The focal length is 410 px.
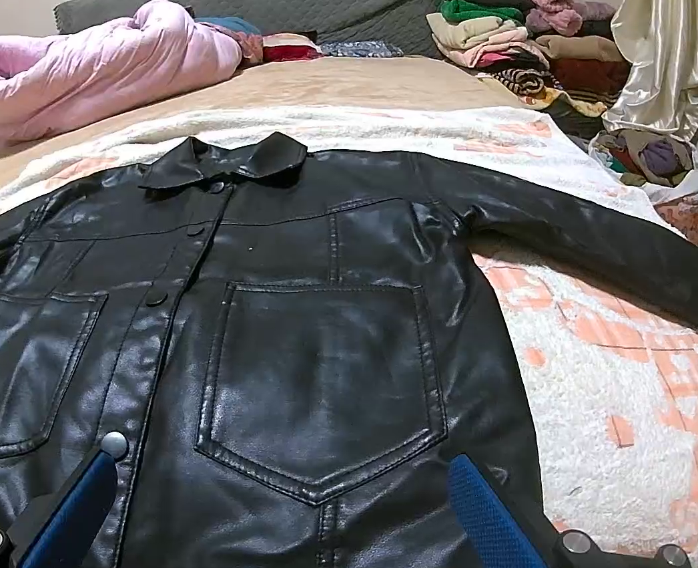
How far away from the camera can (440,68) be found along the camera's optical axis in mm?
1403

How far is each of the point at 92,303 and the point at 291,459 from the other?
19.5 centimetres

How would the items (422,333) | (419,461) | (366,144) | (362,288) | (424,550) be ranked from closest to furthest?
(424,550) → (419,461) → (422,333) → (362,288) → (366,144)

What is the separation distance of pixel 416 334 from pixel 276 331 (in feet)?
0.285

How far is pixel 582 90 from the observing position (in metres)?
1.405

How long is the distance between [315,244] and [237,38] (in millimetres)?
1382

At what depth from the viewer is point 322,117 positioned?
2.233ft

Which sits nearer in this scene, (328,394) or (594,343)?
(328,394)

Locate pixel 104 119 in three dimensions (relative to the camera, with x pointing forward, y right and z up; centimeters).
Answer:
(93.4, -65.0, 48.7)

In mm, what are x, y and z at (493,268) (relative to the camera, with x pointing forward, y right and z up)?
(319, 118, 15)

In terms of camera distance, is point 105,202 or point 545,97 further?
point 545,97

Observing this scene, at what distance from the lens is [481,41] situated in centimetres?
139.6

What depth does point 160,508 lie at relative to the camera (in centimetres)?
15.6

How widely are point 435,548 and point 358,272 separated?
0.628 feet

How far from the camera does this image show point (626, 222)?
350mm

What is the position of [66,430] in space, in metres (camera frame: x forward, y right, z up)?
(0.180, -0.158, -0.079)

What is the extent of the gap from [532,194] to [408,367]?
9.23 inches

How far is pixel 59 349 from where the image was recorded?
8.82 inches

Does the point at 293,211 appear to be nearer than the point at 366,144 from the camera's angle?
Yes

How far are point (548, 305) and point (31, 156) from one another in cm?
107.6

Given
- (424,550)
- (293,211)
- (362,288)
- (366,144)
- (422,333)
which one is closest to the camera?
(424,550)

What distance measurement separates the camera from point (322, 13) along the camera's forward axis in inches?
66.84

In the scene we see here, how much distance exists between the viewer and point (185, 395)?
0.209 m
